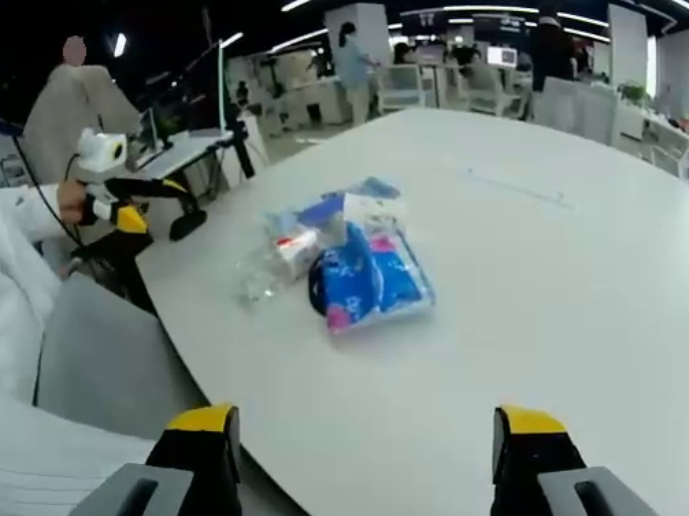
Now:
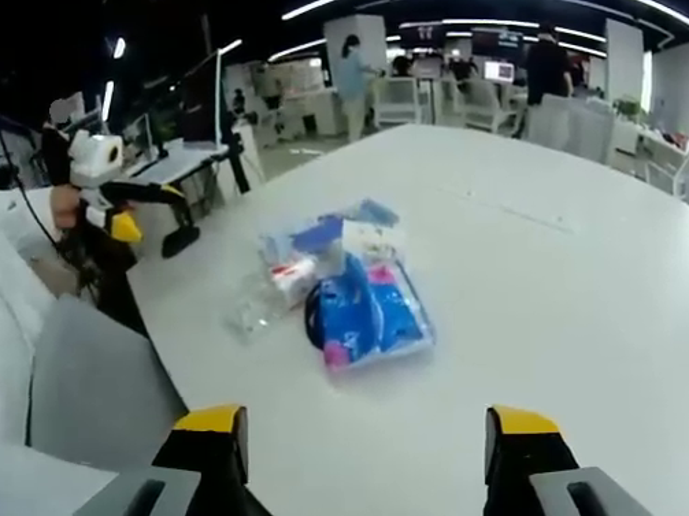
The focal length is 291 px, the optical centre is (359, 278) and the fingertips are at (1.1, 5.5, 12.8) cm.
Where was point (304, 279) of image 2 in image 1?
[308, 250]
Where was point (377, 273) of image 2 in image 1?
[378, 242]
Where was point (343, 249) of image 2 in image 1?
[344, 220]
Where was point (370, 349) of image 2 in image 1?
[370, 309]
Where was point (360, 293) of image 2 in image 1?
[362, 261]
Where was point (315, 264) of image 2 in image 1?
[318, 236]
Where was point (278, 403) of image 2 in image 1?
[282, 366]
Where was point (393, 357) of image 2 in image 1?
[393, 317]
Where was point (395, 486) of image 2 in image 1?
[395, 448]
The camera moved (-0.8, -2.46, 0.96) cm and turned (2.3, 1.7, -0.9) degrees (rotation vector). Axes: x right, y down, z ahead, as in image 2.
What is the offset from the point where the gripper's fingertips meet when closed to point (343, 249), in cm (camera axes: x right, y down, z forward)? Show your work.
Match in image 1: (344, 220)
Lens distortion: too large to triangulate
Estimated depth ≈ 35.6 cm
Right of the camera ≈ -2.1 cm
Down from the camera ≈ -3.6 cm
Offset = (right, down, depth) − fingertips = (-2.1, -3.6, 35.6) − (1.1, 5.5, 12.8) = (-3.2, -9.1, 22.8) cm
Between the fingers? no
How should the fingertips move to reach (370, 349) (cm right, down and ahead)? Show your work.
Match in image 1: (370, 309)
Lens distortion: small
Without the rotation = (370, 309) rotated by (-2.3, -1.7, 0.9) degrees = (361, 321)
Shift in y = 321 − 349 = -28 px
Pixels from centre = 321 − 278 = 43 px
Depth = (focal length × move down − pixels from centre × move ahead) ÷ shift = (291 × (-2.46) − 43 × 0.96) ÷ (-28) = (-715.86 − 41.28) ÷ (-28) = -757.14 ÷ (-28) = 27.0 cm
Right of the camera = (x − centre x) × depth ÷ focal length = (370 − 359) × 27.0 ÷ 291 = 1.0 cm
Down from the camera = (y − centre y) × depth ÷ focal length = (349 − 278) × 27.0 ÷ 291 = 6.6 cm
Offset = (right, down, depth) − fingertips = (1.0, 6.6, 27.0) − (1.1, 5.5, 12.8) = (-0.1, 1.1, 14.2) cm
Between the fingers? no
